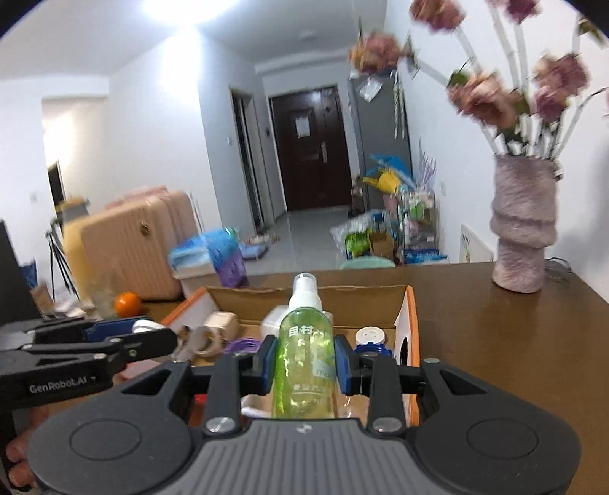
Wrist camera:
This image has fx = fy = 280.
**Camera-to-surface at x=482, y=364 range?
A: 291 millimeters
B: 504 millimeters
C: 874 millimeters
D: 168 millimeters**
A

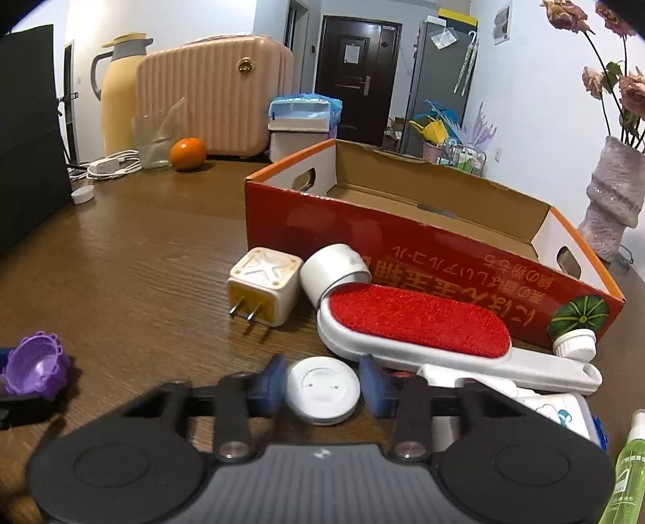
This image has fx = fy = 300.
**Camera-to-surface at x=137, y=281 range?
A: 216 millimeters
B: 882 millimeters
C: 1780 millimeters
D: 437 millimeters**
A

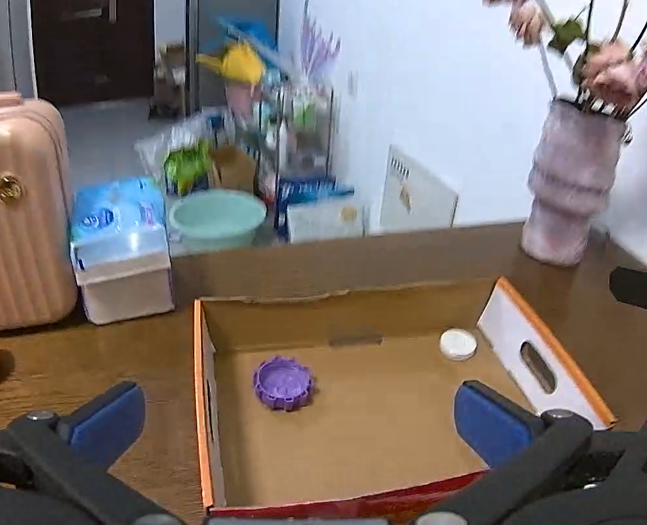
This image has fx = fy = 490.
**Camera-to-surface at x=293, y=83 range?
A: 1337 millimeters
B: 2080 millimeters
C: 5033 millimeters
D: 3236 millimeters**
B

